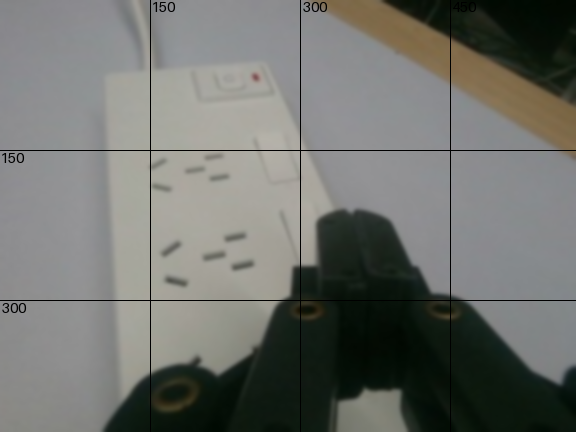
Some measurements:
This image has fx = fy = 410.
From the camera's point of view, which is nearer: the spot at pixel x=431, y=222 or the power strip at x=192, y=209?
The power strip at x=192, y=209.
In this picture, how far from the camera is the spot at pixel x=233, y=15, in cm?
Approximately 31.0 centimetres.
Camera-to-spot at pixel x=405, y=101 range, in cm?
Approximately 26.1 centimetres.
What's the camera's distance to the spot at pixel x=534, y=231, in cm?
Approximately 20.0 centimetres.
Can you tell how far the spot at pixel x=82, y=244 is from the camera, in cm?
Approximately 17.5 centimetres.
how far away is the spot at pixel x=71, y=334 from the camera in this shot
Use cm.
Approximately 15.1 centimetres.
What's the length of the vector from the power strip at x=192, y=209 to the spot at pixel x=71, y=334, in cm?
Approximately 6.3 centimetres.
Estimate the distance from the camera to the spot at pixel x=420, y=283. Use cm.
Approximately 7.7 centimetres.
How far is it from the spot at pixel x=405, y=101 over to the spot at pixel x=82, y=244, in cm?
Approximately 20.4 centimetres.
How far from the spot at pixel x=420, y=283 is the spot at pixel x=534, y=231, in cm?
Approximately 15.8 centimetres.
